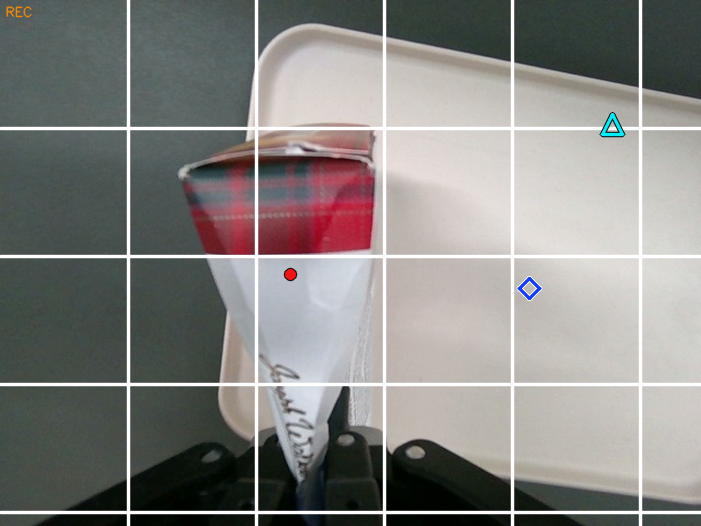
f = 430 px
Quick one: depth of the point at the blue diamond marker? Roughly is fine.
278 mm

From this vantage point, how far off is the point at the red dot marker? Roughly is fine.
88 mm

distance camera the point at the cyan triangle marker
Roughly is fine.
258 mm

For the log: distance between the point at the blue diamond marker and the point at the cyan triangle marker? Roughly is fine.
112 mm

